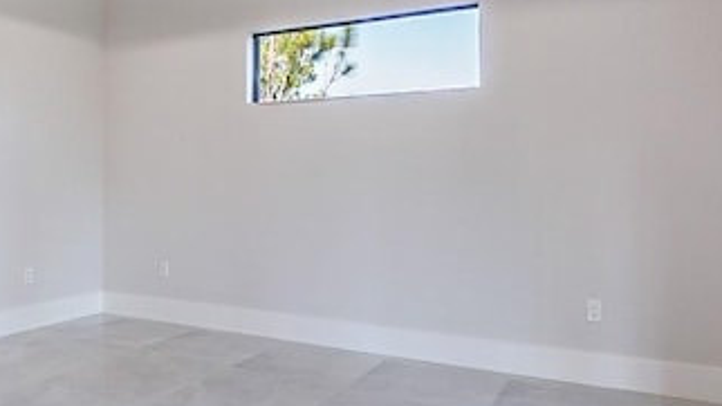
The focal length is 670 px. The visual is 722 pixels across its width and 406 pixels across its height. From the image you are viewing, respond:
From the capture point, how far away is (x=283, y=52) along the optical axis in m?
4.89

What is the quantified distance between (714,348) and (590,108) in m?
1.44

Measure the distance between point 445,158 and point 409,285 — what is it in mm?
869

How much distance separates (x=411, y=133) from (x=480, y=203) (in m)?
0.64

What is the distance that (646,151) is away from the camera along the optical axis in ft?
12.5

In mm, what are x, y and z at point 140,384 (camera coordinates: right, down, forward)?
(-1277, 1043, 3805)

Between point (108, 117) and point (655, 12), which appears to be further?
point (108, 117)

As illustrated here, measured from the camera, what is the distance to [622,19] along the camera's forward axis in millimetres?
3844

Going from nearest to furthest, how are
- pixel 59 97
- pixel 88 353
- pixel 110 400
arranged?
pixel 110 400, pixel 88 353, pixel 59 97

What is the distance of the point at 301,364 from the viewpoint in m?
4.29

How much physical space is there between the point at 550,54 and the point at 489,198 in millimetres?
919

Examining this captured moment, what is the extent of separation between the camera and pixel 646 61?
3.81 metres

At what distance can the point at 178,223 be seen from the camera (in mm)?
5284

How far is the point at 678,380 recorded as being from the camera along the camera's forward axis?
12.4 feet

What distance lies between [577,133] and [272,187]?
7.00 ft

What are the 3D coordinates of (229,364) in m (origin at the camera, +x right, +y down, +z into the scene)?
(-0.84, 1.03, 4.25)

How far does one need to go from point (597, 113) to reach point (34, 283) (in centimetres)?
421

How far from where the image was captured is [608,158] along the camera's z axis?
390 cm

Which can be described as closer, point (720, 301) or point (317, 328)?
point (720, 301)

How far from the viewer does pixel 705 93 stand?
3.69m

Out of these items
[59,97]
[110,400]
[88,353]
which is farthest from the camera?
[59,97]

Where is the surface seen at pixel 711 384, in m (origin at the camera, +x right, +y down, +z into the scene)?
(1.84, 0.95, 3.71)

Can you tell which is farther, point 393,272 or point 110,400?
point 393,272
